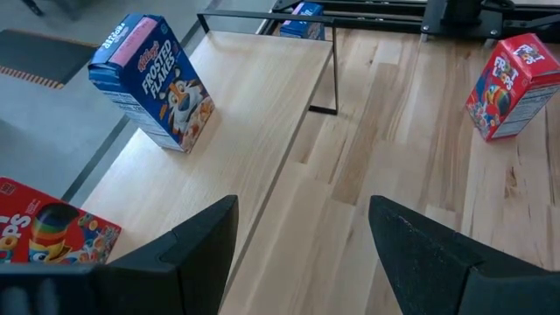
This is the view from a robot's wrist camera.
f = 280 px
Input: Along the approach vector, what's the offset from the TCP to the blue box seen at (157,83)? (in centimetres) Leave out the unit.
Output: 16.5
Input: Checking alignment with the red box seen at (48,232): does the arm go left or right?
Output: left
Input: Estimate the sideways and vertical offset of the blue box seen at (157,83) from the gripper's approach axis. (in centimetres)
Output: 12.2 left / 3.3 up
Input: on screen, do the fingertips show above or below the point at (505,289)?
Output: above
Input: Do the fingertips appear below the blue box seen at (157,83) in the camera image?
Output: yes
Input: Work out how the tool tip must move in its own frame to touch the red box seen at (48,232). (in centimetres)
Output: 19.1 left / 7.1 down / 8.7 forward
